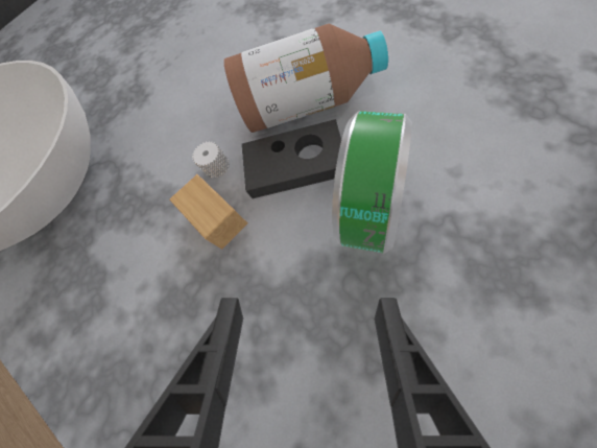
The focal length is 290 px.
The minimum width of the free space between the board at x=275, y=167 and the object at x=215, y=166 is 1.8 cm.
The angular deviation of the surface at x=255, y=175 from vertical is 90 degrees.
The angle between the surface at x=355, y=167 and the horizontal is 20 degrees.
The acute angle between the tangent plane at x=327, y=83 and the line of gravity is 23 degrees.
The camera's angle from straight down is 24 degrees.
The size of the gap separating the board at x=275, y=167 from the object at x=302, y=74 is 0.8 cm.
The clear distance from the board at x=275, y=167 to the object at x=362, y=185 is 0.5 cm.
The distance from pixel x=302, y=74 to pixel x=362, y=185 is 12.1 cm.
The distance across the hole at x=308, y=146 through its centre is 2.4 cm.
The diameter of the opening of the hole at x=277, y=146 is 1.2 cm.
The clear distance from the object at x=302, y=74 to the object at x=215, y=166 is 3.0 cm.
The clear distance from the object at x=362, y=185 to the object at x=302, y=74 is 4.8 cm.
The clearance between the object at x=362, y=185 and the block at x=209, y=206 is 7.8 cm.
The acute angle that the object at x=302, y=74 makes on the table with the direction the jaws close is 14 degrees.
